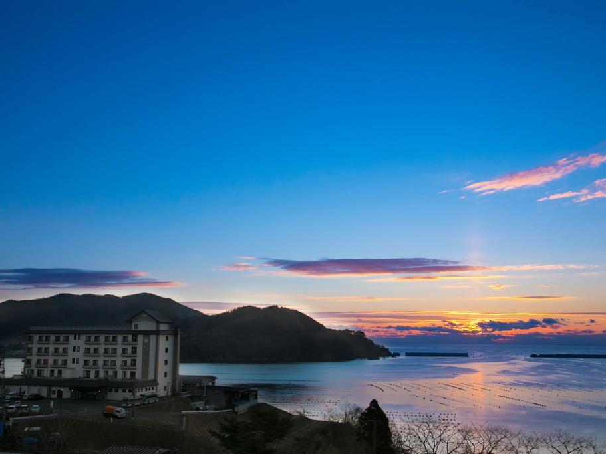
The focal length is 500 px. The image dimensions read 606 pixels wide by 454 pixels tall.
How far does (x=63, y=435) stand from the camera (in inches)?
1599

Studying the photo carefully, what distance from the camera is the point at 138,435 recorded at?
44.3 m

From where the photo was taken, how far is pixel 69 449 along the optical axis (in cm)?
4056

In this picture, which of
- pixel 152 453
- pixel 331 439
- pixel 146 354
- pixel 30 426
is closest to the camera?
pixel 152 453

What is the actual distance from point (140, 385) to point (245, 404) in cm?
1357

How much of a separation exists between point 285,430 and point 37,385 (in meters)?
43.6

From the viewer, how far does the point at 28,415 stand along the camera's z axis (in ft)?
159

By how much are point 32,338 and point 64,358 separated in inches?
257

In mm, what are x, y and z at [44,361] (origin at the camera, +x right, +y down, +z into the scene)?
(-36466, 18923, 69326)

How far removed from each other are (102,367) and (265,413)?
135 feet

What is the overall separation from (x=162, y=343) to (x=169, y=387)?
20.6 ft

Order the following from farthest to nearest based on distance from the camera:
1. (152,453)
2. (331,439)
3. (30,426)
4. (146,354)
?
1. (146,354)
2. (331,439)
3. (30,426)
4. (152,453)

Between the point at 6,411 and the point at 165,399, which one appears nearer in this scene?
the point at 6,411

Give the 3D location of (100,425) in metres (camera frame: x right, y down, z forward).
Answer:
(-18.76, 18.44, 45.69)

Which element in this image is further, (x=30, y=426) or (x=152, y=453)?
(x=30, y=426)

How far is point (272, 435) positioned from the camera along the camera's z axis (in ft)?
113

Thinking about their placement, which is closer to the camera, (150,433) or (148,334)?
(150,433)

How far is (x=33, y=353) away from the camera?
229ft

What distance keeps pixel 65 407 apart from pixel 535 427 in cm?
6819

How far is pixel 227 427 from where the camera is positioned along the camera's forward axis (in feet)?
117

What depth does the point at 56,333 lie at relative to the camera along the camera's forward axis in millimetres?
69969

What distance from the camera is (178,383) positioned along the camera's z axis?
234 feet

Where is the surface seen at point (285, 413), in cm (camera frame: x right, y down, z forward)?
(-242, 2493, 6604)
